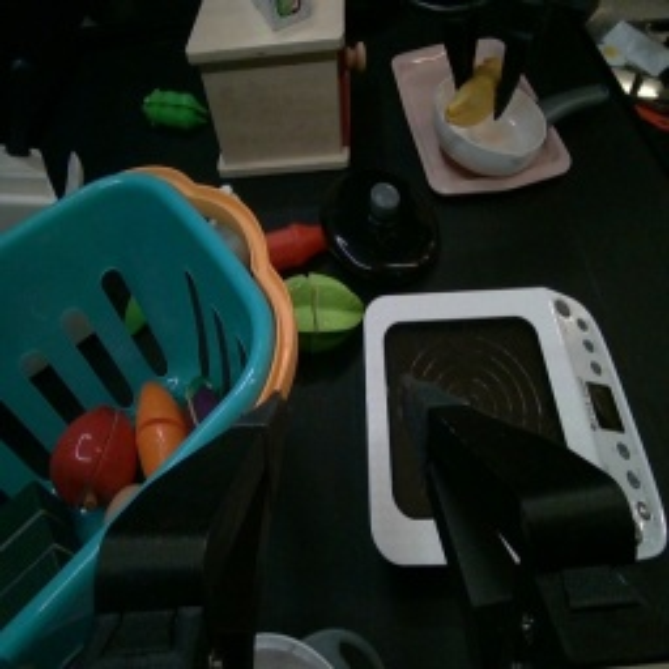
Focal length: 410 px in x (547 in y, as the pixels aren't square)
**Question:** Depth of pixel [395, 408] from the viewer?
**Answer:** 31.9 centimetres, roughly.

